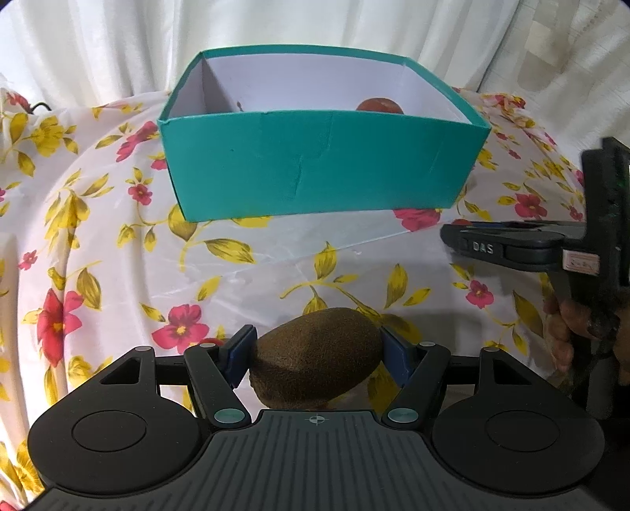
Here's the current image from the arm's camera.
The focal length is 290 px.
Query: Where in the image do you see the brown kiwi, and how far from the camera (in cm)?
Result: 317,365, 11.1 cm
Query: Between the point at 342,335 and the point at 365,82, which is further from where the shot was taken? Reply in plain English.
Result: Between the point at 342,335 and the point at 365,82, the one that lies farther from the camera is the point at 365,82.
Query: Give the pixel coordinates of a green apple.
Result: I'd need a view that shows the green apple, and this one doesn't.
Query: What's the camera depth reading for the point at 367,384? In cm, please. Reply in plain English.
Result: The point at 367,384 is at a depth of 19.1 cm.
